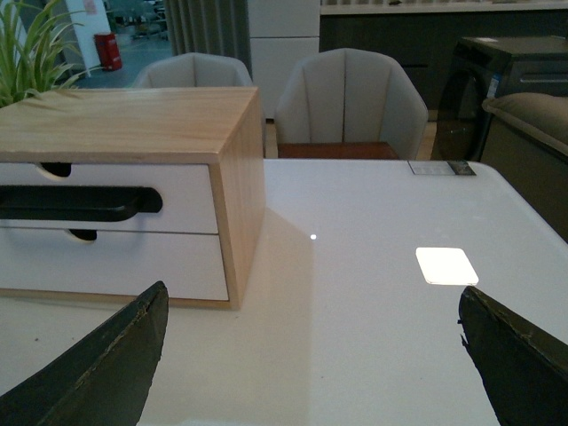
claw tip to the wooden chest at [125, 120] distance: 40.5 centimetres
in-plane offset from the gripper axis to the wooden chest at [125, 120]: left by 20.1 centimetres, down by 4.2 centimetres
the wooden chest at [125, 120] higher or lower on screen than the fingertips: higher
